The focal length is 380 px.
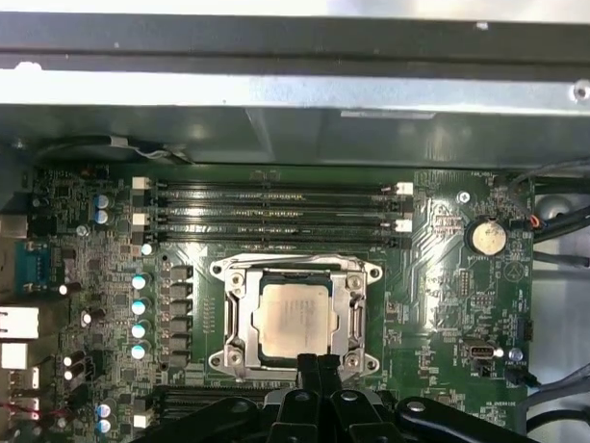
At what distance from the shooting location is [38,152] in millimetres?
168

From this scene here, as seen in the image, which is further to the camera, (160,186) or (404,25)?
(160,186)

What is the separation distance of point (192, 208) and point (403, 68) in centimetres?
17.1

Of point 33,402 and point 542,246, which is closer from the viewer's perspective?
point 33,402

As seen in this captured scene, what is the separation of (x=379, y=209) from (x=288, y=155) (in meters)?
0.065

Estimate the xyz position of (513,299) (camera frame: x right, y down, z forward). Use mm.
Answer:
(132, 47, 229)

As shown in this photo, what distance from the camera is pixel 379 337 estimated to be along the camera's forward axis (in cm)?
22.9

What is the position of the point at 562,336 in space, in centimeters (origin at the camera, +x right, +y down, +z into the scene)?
(17.3, 7.4, 24.4)

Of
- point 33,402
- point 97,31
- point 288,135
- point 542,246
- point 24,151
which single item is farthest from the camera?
point 542,246

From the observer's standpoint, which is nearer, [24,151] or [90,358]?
[24,151]

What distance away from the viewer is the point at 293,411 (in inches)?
4.06

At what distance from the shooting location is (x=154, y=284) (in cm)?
22.8

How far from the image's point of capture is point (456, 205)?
9.00 inches

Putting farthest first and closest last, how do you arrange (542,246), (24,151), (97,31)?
(542,246) → (24,151) → (97,31)

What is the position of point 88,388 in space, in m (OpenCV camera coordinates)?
(-0.126, 0.102, 0.229)

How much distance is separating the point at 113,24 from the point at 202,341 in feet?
0.621

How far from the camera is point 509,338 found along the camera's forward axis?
230mm

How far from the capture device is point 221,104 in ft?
0.262

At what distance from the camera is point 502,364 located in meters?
0.230

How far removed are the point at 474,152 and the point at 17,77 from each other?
17.6cm

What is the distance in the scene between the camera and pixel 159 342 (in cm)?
22.9

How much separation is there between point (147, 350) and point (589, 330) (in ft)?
0.915

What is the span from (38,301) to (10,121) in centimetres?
11.1
